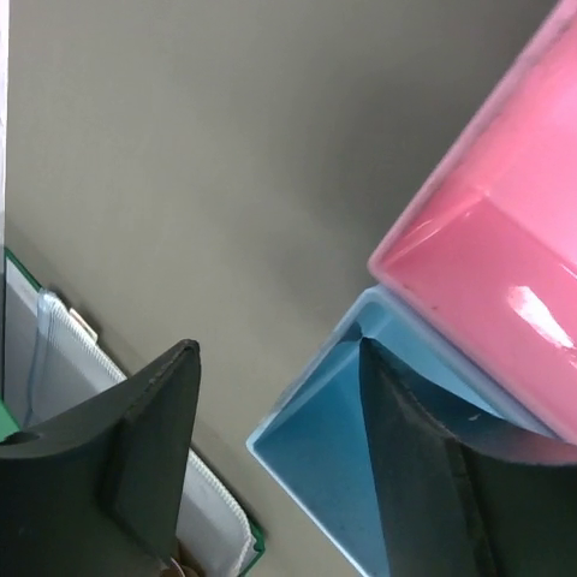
Q: How far is the pink bin at (521, 249) from the end of the gripper fingers? (in meters) Answer in JSON.
A: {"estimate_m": 0.08}
